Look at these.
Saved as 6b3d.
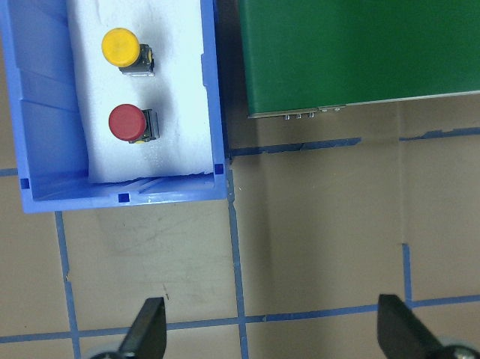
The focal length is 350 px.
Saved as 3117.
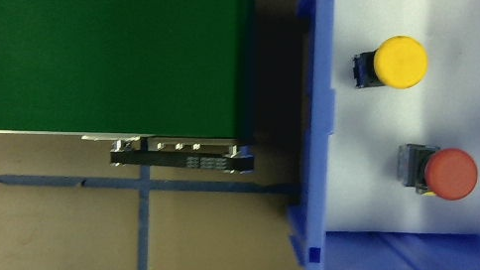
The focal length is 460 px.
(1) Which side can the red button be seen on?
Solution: right
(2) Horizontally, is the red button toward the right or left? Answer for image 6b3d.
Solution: left
